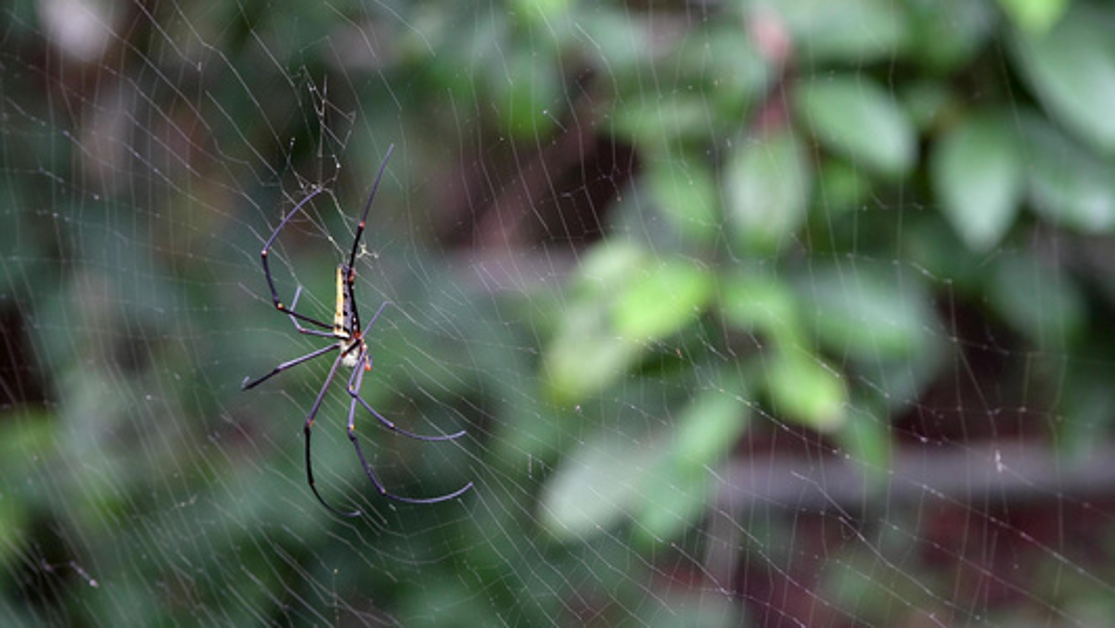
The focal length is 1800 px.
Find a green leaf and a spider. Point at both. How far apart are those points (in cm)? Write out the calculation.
Green leaf: at (691, 463), depth ≈ 76.1 cm
Spider: at (346, 354), depth ≈ 90.6 cm
Gap in the image plane ≈ 16.8 cm
Depth gap = 90.6 - 76.1 = 14.5 cm
Total distance = √(gap in the image plane² + depth gap²) = √(16.8² + 14.5²) = 22.2 cm
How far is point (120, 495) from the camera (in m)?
1.01
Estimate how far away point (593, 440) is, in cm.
79.7
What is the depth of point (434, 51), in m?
0.83
